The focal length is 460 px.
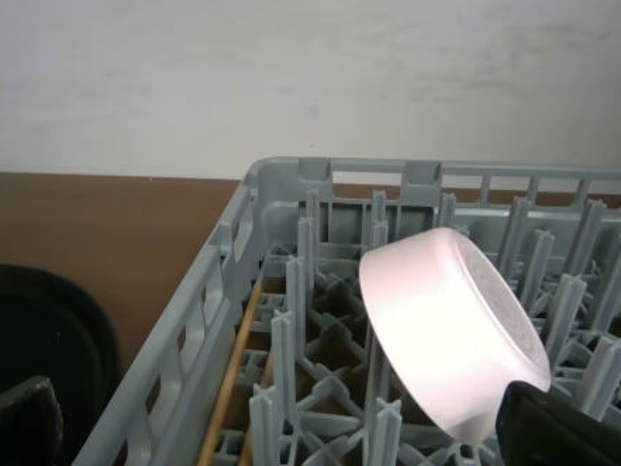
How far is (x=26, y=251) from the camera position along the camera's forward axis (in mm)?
474

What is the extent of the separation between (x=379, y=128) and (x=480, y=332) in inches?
16.45

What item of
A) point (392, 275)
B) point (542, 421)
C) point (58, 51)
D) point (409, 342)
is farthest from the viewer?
point (58, 51)

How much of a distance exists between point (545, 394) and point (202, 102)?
1.904ft

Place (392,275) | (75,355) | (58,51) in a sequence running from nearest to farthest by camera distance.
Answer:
(392,275) < (75,355) < (58,51)

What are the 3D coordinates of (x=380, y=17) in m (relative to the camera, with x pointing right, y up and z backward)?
(0.080, 0.248, -0.533)

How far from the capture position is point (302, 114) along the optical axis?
59.3 cm

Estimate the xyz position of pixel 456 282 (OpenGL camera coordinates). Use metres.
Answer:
(0.070, -0.024, -0.225)

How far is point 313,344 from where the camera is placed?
1.079ft

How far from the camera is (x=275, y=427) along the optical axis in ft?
0.675

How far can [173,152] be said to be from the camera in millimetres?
635

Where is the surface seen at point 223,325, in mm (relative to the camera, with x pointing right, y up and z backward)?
(-58, -62, -300)

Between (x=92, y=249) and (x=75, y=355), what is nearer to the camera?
(x=75, y=355)

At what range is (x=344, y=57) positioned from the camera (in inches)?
21.87

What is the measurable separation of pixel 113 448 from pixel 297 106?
1.614ft

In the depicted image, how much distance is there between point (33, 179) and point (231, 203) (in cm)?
47.9

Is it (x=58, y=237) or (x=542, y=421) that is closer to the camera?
(x=542, y=421)

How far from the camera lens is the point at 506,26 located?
0.526 meters

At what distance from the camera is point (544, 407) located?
8.4 centimetres

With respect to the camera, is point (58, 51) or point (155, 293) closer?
point (155, 293)

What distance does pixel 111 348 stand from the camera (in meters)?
0.325

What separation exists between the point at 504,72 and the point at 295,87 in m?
0.246

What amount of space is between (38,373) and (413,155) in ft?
1.586
